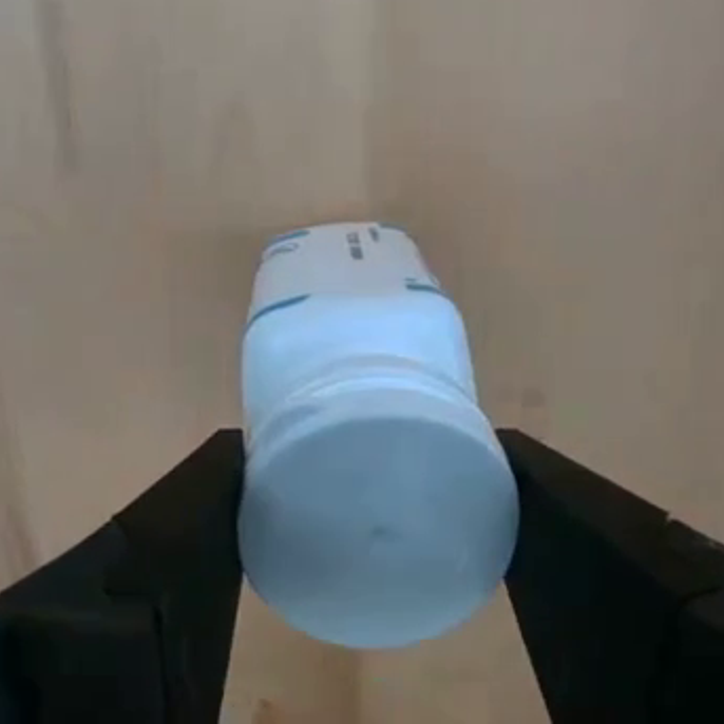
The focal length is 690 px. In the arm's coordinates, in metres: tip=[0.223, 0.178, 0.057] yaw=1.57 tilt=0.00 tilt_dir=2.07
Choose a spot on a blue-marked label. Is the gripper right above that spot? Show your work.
Blue-marked label: at (351, 269)
Spot straight below the gripper: (382, 465)
Offset right in the image ~ -0.004 m
Offset up in the image ~ 0.025 m
Image right, in the arm's axes = (cos(yaw), sin(yaw)) = (cos(1.57), sin(1.57)) = (0.001, 1.000)
Image up, in the arm's axes = (-sin(yaw), cos(yaw)) = (-1.000, 0.001)
Move = offset right * image right + offset up * image up = -0.004 * (0.001, 1.000) + 0.025 * (-1.000, 0.001) = (-0.025, -0.004) m
New position = tip + move = (0.223, 0.178) + (-0.025, -0.004) = (0.198, 0.174) m
Length of the move = sqrt((-0.025)**2 + (-0.004)**2) = 0.025 m
Lined up (within 0.02 m)? 0.025 >= 0.02, so no
